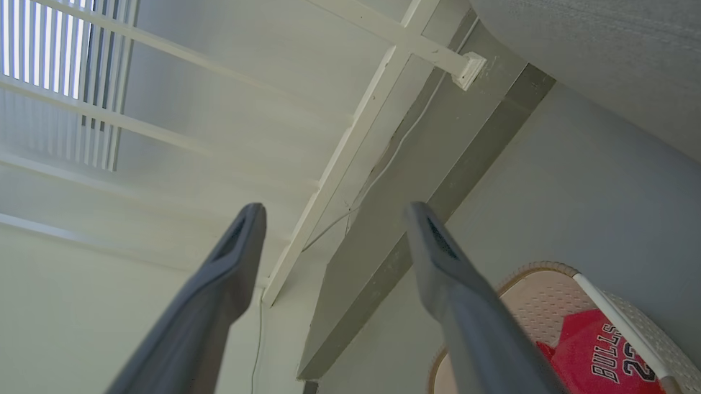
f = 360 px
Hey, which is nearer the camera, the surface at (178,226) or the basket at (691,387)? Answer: the basket at (691,387)
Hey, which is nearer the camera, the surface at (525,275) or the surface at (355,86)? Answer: the surface at (525,275)
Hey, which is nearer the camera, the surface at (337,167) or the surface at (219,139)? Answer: the surface at (337,167)
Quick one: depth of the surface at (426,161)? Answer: about 826 millimetres
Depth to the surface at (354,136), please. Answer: about 807 millimetres
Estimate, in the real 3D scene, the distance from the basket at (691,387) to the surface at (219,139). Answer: about 1052 millimetres
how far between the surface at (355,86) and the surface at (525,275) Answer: about 727 millimetres
